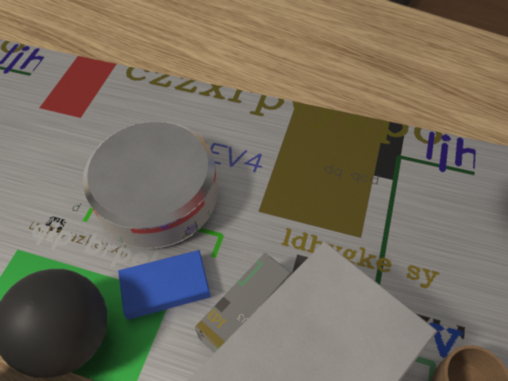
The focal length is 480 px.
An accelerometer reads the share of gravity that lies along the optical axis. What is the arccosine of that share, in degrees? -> 33
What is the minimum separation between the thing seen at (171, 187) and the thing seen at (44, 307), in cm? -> 3.6
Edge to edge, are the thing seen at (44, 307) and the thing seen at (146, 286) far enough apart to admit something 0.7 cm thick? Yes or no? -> Yes
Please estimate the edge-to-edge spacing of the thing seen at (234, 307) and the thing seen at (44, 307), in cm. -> 4.8
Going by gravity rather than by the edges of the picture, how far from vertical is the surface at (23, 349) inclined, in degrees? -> 42
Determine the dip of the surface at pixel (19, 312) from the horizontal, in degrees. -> 12
